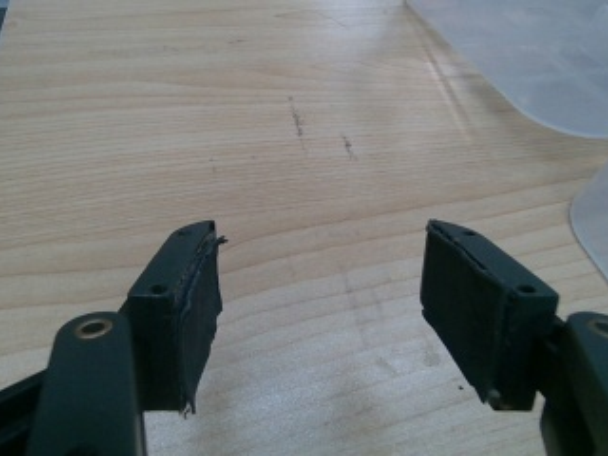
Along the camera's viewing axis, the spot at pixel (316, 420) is 0.143 m out.
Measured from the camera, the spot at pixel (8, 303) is 0.154 m away.
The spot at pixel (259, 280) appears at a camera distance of 0.171 m.
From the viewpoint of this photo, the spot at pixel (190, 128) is 0.219 m away.
